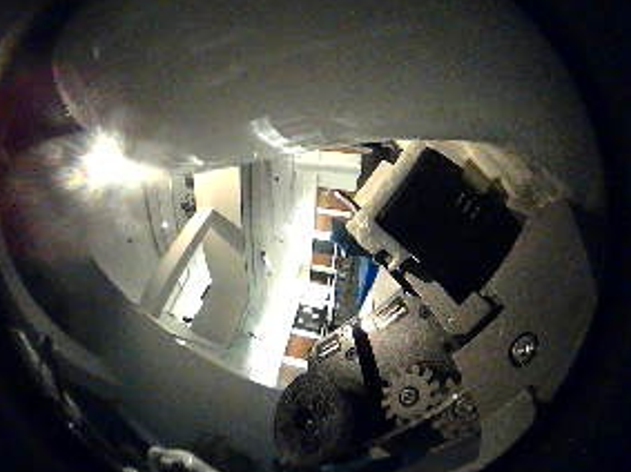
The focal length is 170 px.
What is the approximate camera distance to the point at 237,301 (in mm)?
3936

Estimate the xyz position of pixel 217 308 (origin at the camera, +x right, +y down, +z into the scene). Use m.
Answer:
(-2.542, 1.983, 3.867)

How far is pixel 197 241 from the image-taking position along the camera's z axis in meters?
3.152

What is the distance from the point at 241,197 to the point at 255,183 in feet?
2.029

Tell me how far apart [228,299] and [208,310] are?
68.9 centimetres

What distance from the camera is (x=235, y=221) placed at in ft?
11.688

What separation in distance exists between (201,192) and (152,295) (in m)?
2.592

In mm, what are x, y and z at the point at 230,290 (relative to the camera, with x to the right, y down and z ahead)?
(-2161, 1461, 3977)

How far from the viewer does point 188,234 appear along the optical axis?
309.0 cm

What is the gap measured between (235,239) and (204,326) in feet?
8.411

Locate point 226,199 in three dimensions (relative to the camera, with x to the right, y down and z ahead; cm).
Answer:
(-200.6, -81.0, 343.0)

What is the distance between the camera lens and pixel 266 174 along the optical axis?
4.229 meters

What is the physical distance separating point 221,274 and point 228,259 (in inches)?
21.06

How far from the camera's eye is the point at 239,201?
337.2cm

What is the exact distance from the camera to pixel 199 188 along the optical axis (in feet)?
11.404

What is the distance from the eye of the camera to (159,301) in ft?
7.146

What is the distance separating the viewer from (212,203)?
3541 millimetres

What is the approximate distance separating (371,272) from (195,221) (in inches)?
150.58

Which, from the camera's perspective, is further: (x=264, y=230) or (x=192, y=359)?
(x=264, y=230)

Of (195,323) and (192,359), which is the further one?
(195,323)
